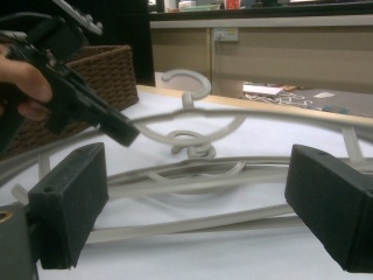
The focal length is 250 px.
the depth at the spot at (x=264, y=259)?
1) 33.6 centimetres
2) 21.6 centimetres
2
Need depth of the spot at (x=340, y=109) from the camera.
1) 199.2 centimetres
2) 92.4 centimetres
1
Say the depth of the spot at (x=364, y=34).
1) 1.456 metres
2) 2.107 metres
1
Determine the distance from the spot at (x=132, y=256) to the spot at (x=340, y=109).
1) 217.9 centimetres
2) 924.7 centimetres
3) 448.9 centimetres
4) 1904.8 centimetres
1
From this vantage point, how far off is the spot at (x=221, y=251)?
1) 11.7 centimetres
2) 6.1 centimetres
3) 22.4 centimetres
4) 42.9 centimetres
3
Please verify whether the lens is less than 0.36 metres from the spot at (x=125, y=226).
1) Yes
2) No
1
